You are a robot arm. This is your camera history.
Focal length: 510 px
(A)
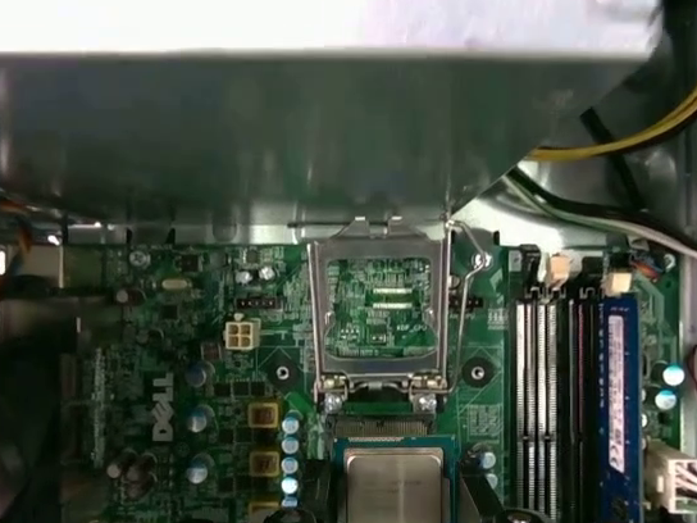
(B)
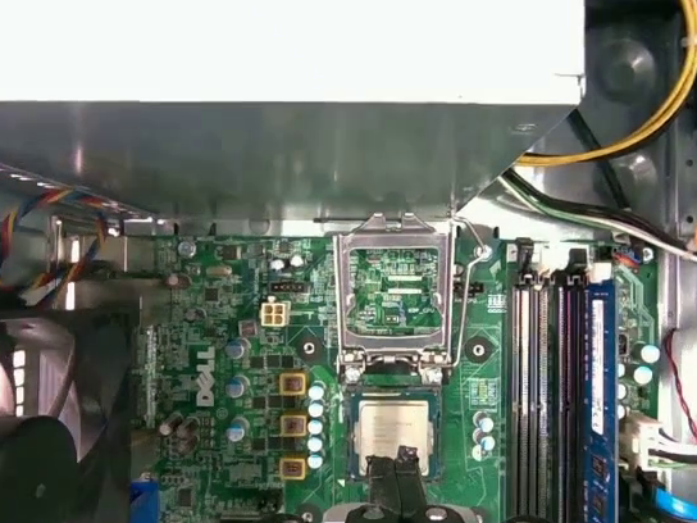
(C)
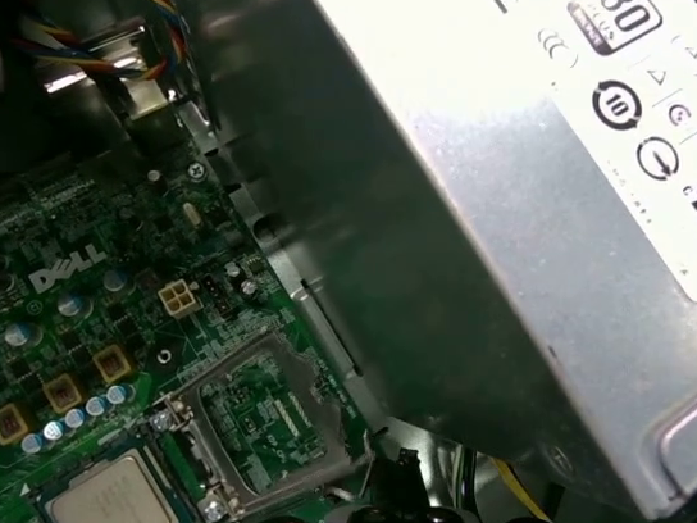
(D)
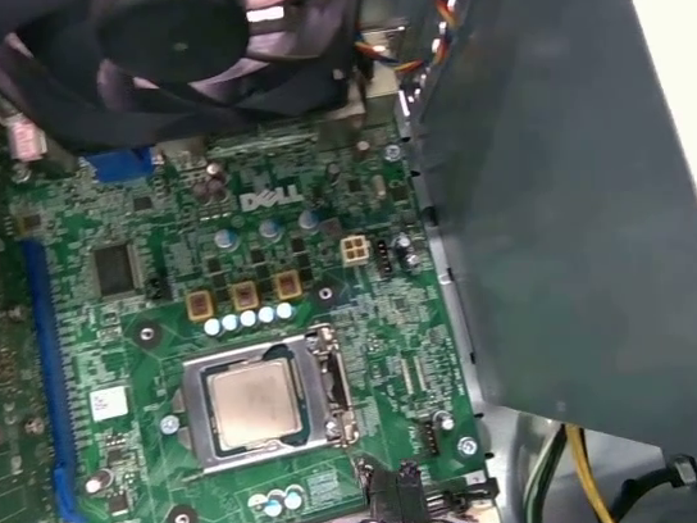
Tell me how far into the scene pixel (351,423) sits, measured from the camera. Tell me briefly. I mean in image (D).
Close to 8.1 inches.
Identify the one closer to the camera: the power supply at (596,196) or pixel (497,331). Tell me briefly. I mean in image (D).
Going with the power supply at (596,196).
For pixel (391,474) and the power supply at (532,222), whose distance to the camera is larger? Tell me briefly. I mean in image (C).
Pixel (391,474) is farther.
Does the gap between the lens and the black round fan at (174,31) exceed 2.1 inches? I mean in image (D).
Yes
